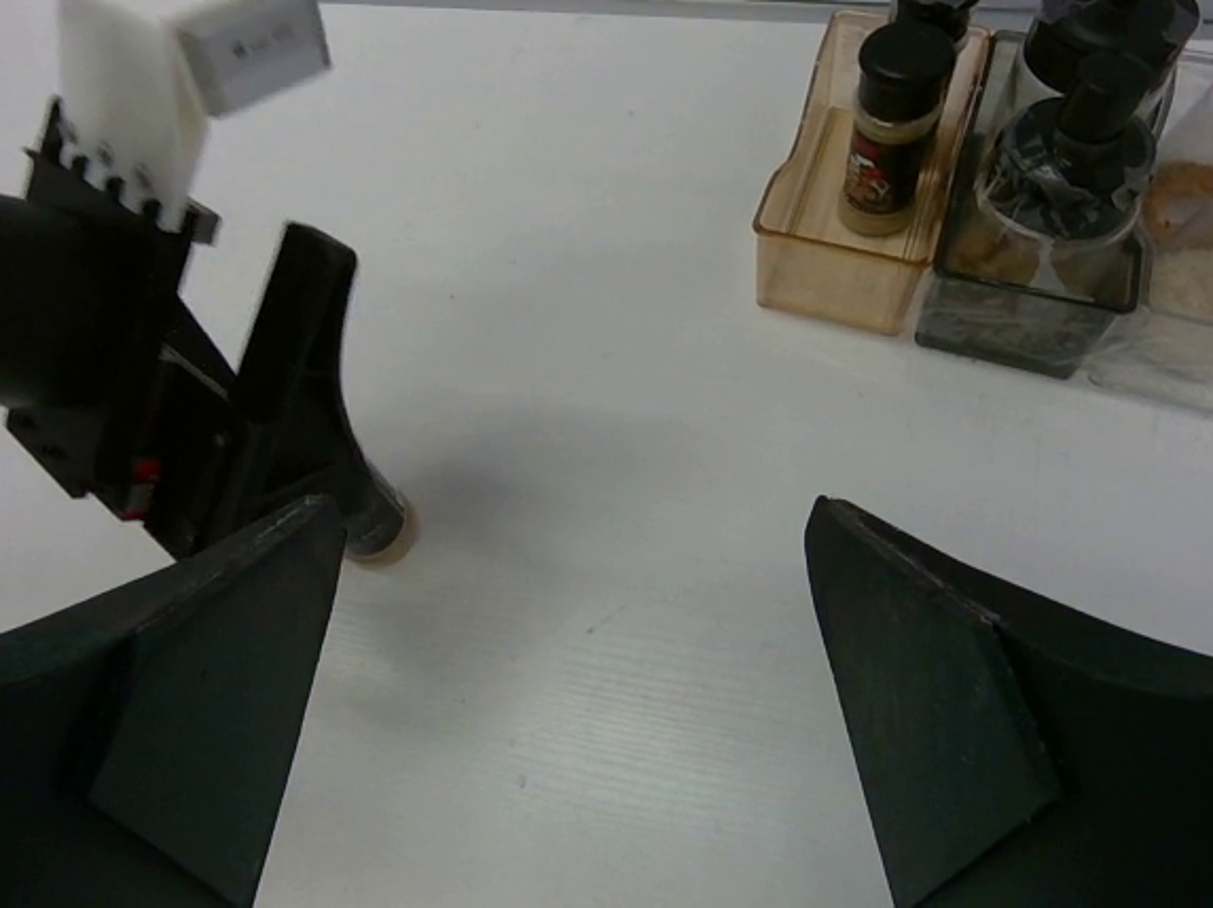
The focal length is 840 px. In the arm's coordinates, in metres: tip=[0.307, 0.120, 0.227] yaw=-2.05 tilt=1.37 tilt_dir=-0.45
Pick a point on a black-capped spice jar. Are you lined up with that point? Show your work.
Black-capped spice jar: at (907, 60)
Where the gripper would land, going straight down: (655, 715)
Error right in the picture ≈ 0.129 m
Error up in the picture ≈ 0.251 m
Picture right, in the arm's axes = (cos(yaw), sin(yaw)) = (cos(-2.05), sin(-2.05)) = (-0.461, -0.887)
Picture up, in the arm's axes = (-sin(yaw), cos(yaw)) = (0.887, -0.461)
Move = error right × picture right + error up × picture up = 0.129 × (-0.461, -0.887) + 0.251 × (0.887, -0.461) = (0.163, -0.230) m
New position = tip + move = (0.307, 0.120) + (0.163, -0.230) = (0.470, -0.110) m
Distance to move = √(0.163² + (-0.230)²) = 0.282 m
Lined up (within 0.02 m)? 0.282 ≥ 0.02, so no
